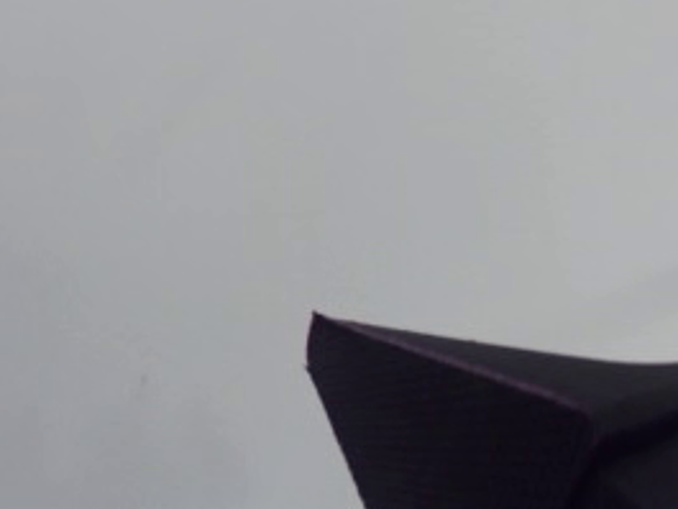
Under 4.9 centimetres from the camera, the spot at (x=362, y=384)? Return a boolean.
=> false
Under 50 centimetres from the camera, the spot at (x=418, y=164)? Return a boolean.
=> true
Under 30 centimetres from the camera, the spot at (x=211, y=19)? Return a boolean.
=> true
